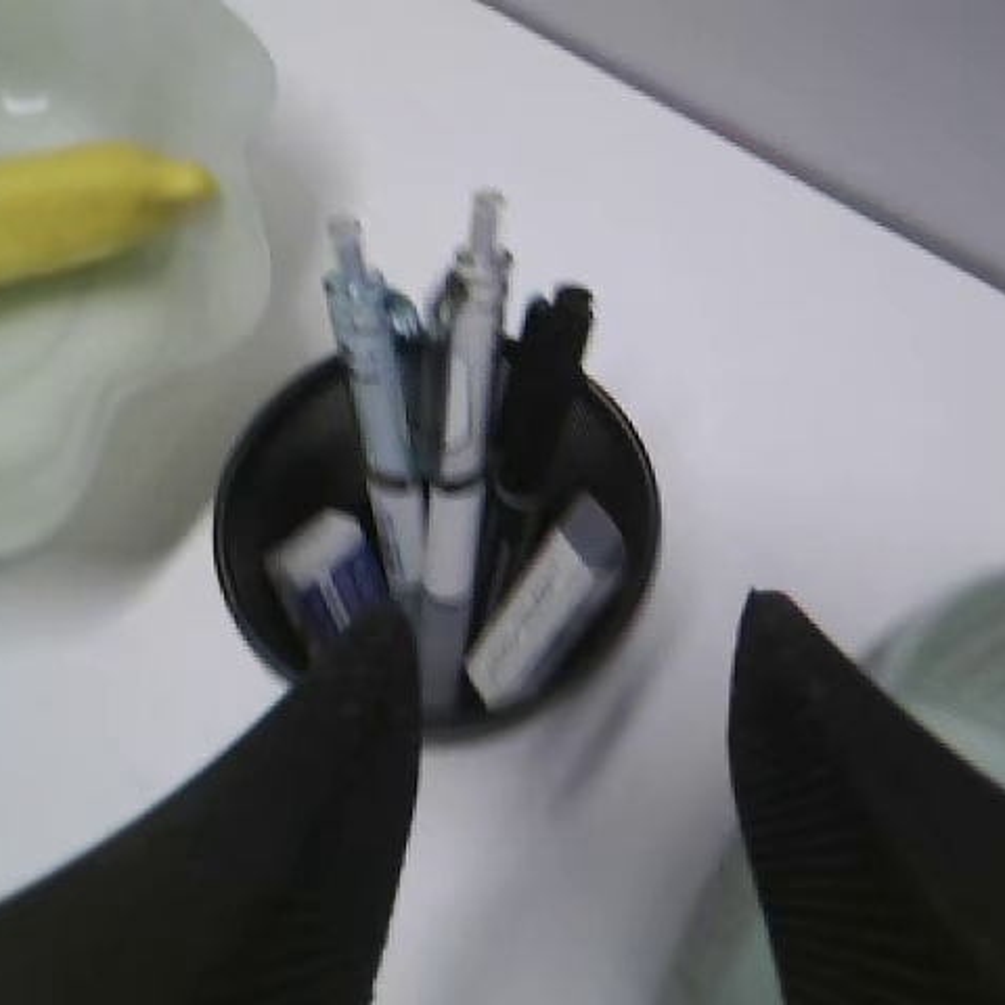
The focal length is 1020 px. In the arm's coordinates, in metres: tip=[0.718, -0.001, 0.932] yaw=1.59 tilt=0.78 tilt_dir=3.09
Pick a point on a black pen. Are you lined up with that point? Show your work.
Black pen: pixel (539, 396)
Where the gripper would land if lowered vertically: (533, 768)
Error right in the picture ≈ -0.003 m
Error up in the picture ≈ 0.064 m
Picture right, in the arm's axes = (cos(yaw), sin(yaw)) = (cos(1.59), sin(1.59)) = (-0.019, 1.000)
Picture up, in the arm's axes = (-sin(yaw), cos(yaw)) = (-1.000, -0.019)
Move = error right × picture right + error up × picture up = -0.003 × (-0.019, 1.000) + 0.064 × (-1.000, -0.019) = (-0.064, -0.004) m
Goal = tip + move = (0.718, -0.001) + (-0.064, -0.004) = (0.654, -0.005) m
Length of the move = √((-0.064)² + (-0.004)²) = 0.064 m
Lined up (within 0.02 m)? 0.064 ≥ 0.02, so no
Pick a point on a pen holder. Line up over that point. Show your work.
Pen holder: pixel (298, 461)
Where the gripper would land if lowered vertically: (533, 768)
Error right in the picture ≈ -0.050 m
Error up in the picture ≈ 0.053 m
Picture right, in the arm's axes = (cos(yaw), sin(yaw)) = (cos(1.59), sin(1.59)) = (-0.019, 1.000)
Picture up, in the arm's axes = (-sin(yaw), cos(yaw)) = (-1.000, -0.019)
Move = error right × picture right + error up × picture up = -0.050 × (-0.019, 1.000) + 0.053 × (-1.000, -0.019) = (-0.052, -0.051) m
Goal = tip + move = (0.718, -0.001) + (-0.052, -0.051) = (0.666, -0.052) m
Length of the move = √((-0.052)² + (-0.051)²) = 0.073 m
Lined up before the move (within 0.02 m)? 0.073 ≥ 0.02, so no
